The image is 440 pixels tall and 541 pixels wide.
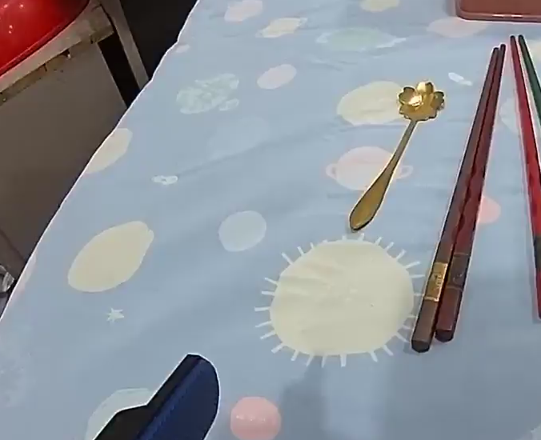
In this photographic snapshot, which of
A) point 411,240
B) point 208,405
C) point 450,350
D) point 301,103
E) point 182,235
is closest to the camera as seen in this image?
point 208,405

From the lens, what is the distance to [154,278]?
24.8 cm

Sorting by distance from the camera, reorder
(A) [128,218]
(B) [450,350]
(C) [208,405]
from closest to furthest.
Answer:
(C) [208,405] < (B) [450,350] < (A) [128,218]

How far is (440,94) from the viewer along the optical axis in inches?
10.86

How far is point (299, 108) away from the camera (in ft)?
1.039

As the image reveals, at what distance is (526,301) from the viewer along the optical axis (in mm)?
178

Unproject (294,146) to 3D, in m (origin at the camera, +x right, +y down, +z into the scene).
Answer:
(0.014, -0.043, 0.290)

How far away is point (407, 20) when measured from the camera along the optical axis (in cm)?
36.6

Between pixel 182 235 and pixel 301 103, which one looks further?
pixel 301 103

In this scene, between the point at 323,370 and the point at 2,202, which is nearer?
the point at 323,370

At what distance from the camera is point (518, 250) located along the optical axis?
0.195m

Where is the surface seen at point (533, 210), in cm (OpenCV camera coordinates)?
(12.0, -0.4, 20.3)

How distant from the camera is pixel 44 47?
26.62 inches

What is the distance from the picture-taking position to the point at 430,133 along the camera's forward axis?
26.5cm

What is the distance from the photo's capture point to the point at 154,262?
0.257 m

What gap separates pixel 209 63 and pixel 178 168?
5.38 inches

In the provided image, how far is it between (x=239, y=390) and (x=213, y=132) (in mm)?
188

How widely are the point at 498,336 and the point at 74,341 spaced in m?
0.200

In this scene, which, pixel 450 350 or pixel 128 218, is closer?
pixel 450 350

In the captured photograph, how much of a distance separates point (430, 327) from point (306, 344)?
0.051 meters

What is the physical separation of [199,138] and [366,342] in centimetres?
19.2

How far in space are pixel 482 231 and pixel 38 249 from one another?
0.878ft

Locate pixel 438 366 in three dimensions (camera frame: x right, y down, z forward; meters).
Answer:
(0.061, 0.056, 0.172)
